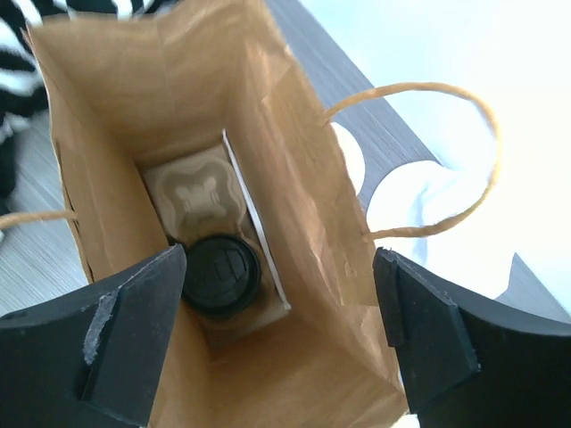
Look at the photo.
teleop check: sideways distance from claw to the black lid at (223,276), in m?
0.063 m to the left.

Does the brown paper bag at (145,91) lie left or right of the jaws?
Left.

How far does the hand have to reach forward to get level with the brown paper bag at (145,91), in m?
Approximately 0.150 m.

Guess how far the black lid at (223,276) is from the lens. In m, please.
Approximately 0.360 m.

